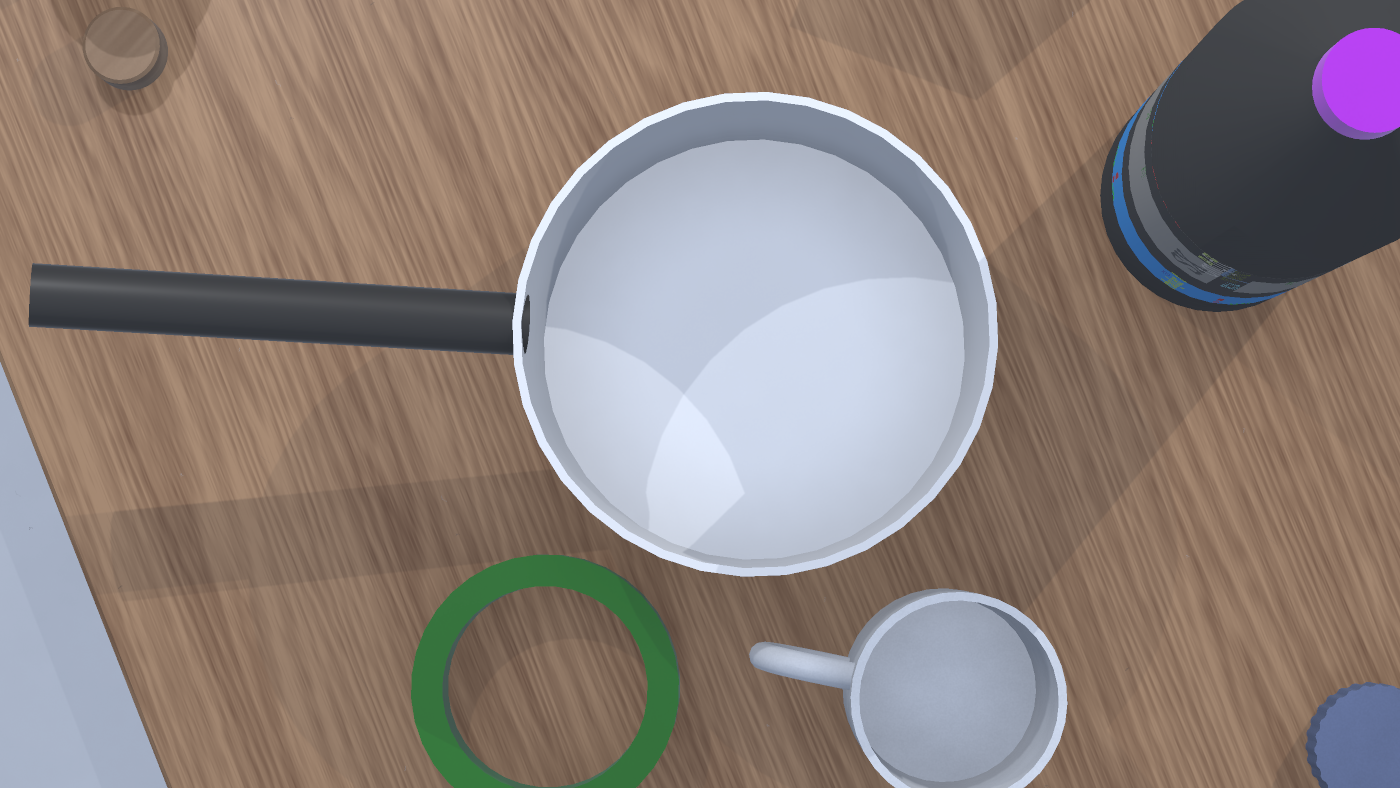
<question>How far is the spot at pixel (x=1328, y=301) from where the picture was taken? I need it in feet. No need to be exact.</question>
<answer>4</answer>
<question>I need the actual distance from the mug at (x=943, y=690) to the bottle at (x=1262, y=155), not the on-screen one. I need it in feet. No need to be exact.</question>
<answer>1</answer>
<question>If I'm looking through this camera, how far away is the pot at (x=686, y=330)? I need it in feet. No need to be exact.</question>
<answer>4</answer>
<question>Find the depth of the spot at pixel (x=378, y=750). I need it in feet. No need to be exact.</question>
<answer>4</answer>
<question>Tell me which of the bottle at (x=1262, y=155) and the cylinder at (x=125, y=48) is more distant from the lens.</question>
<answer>cylinder</answer>
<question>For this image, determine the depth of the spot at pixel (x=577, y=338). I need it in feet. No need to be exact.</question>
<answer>4</answer>
